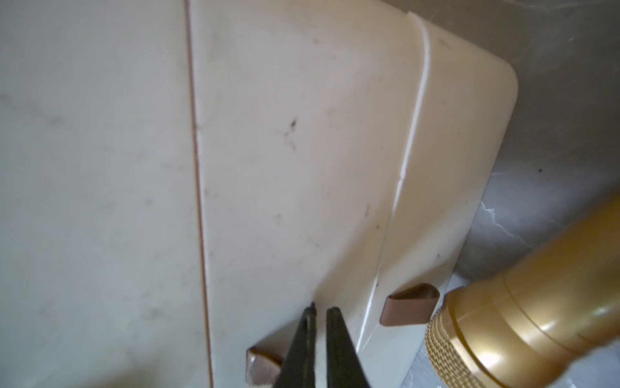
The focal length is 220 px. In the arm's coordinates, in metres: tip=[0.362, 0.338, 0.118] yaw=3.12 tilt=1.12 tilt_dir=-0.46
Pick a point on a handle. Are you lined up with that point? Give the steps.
Handle: at (263, 364)
Spot straight below the gripper: (316, 319)
Error right in the image: about 0.001 m
Error up in the image: about -0.010 m
Image right, in the arm's axes = (cos(yaw), sin(yaw)) = (cos(3.12), sin(3.12)) = (-1.000, 0.022)
Image up, in the arm's axes = (-sin(yaw), cos(yaw)) = (-0.022, -1.000)
Move = error right * image right + error up * image up = 0.001 * (-1.000, 0.022) + (-0.010) * (-0.022, -1.000) = (-0.001, 0.010) m
Goal = tip + move = (0.362, 0.338) + (-0.001, 0.010) = (0.361, 0.348) m
Length of the move = sqrt((-0.001)^2 + 0.010^2) = 0.010 m
Lined up (within 0.02 m)? 0.010 < 0.02, so yes
